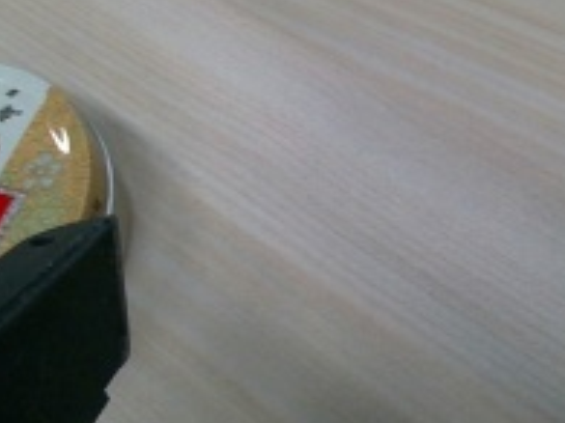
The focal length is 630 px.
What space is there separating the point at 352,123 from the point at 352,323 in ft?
0.167

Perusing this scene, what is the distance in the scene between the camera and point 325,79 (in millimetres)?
164

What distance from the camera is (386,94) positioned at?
0.522 ft

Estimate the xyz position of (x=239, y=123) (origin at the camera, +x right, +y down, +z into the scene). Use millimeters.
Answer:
(-10, -22, 162)

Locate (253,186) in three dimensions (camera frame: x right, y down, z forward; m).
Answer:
(-0.006, -0.006, 0.153)

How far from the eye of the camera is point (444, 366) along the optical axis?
129mm

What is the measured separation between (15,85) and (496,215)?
11.1 centimetres

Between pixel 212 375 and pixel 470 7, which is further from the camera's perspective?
pixel 470 7

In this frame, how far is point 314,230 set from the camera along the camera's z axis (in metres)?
0.146

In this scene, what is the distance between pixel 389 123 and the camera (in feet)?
0.509

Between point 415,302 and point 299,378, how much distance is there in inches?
1.15

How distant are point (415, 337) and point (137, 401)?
0.194 feet

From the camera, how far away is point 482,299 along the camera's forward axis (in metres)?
0.133

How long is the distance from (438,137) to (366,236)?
0.104ft

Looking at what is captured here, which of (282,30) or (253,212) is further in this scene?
(282,30)

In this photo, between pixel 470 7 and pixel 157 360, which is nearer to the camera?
pixel 157 360

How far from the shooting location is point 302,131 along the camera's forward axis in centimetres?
15.8

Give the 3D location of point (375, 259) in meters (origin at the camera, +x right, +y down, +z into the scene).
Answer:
(0.021, 0.011, 0.141)

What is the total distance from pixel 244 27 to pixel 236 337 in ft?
0.282

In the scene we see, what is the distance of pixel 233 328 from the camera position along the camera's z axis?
0.456 ft

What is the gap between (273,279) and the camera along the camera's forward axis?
142mm
